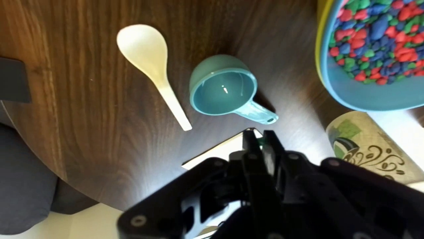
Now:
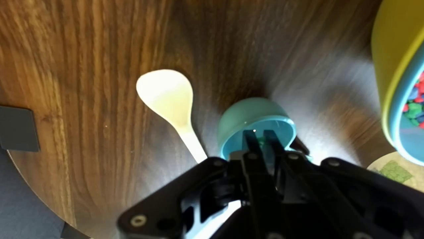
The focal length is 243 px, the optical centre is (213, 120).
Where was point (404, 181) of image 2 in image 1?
[354, 135]
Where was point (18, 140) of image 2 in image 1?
[11, 91]
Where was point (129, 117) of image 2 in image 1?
[112, 71]
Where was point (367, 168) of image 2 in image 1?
[327, 127]
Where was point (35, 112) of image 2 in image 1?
[26, 64]
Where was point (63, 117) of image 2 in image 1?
[52, 69]
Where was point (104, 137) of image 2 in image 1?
[90, 90]
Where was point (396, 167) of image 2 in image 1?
[349, 124]
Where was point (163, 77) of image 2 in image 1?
[139, 31]
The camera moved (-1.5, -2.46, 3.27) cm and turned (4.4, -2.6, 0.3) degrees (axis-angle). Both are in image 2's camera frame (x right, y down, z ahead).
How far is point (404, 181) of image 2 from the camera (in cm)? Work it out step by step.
Match in image 1: (354, 135)
Lens distortion: small
Corrected for the turn = (354, 135) rotated by (-4.4, 2.6, -0.3) degrees = (370, 154)
Shift in x = 370 - 404 = -34 px
Pixels from centre = 370 - 213 = 157 px
Depth = (focal length * move right - pixels from centre * move ahead) / shift = (243 * (-1.5) - 157 * 3.27) / (-34) = (-364.5 - 513.39) / (-34) = -877.89 / (-34) = 25.8 cm
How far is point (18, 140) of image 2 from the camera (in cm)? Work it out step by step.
Match in image 1: (11, 91)
Lens distortion: small
Corrected for the turn = (11, 91) rotated by (-4.4, 2.6, -0.3) degrees = (30, 111)
Shift in y = 111 - 140 = -29 px
Pixels from centre = 111 - 120 = -9 px
Depth = (focal length * move down - pixels from centre * move ahead) / shift = (243 * (-2.46) - (-9) * 3.27) / (-29) = (-597.78 - (-29.43)) / (-29) = -568.35 / (-29) = 19.6 cm
